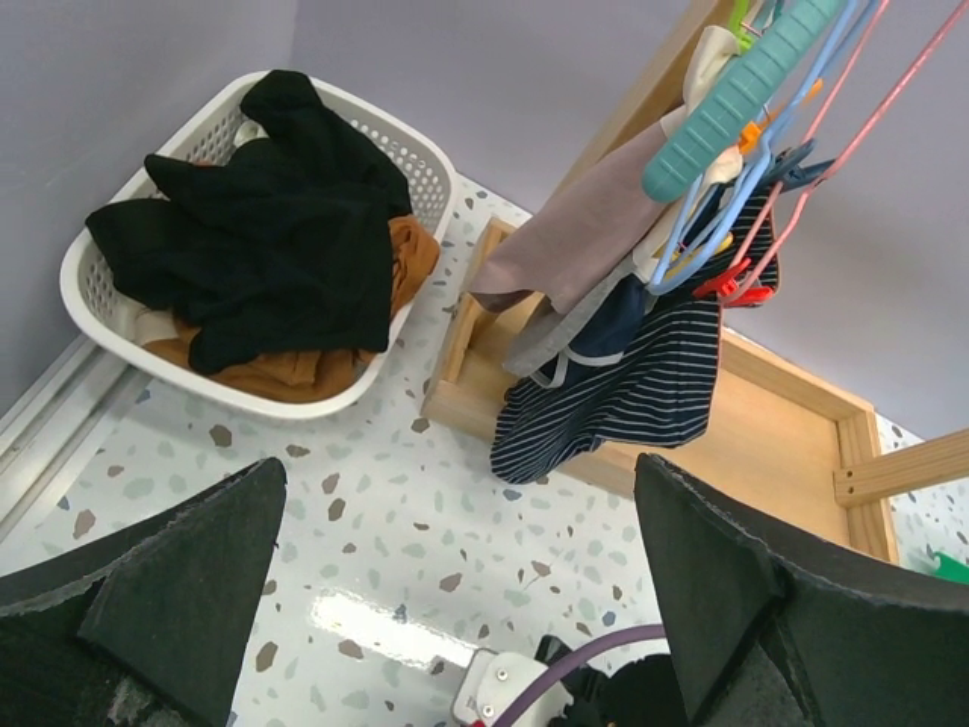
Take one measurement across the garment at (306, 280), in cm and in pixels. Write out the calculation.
True size ≈ 17.9 cm
Edges: (198, 165), (372, 351)
Apparent size = √((372 - 198)² + (351 - 165)²) = 255 px
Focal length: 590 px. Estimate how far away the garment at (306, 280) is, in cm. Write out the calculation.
Depth = focal length · true size / apparent size = 590 · 17.9 / 255 = 41.4 cm
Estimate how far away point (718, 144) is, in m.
0.18
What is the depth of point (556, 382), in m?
0.44
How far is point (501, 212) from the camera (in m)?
0.75
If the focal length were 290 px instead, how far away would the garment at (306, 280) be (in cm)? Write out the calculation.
Depth = focal length · true size / apparent size = 290 · 17.9 / 255 = 20.4 cm
